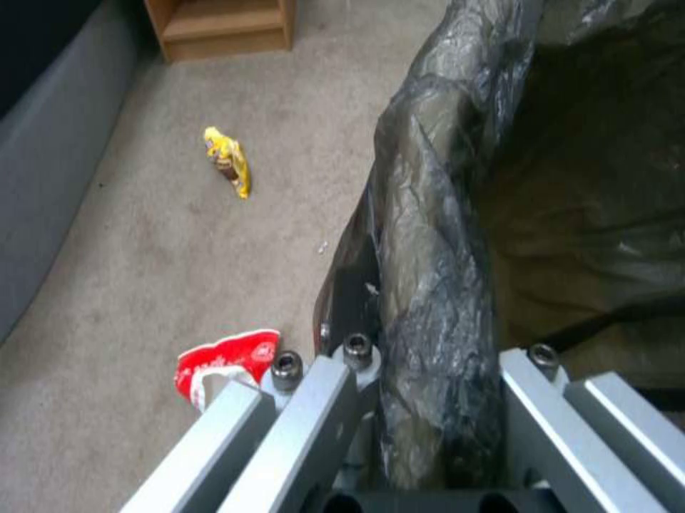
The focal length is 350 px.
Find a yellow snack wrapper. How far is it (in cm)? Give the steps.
Position in the image: (225, 152)
Edges: (206, 128), (250, 184)
Apparent size = √((250 − 206)² + (184 − 128)²) = 71 px
Real size ≈ 17.4 cm
Depth = focal length × real size / apparent size = 350 × 17.4 / 71 = 85.8 cm
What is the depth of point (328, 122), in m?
0.888
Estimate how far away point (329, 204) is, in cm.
74.6
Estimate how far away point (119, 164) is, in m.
0.866
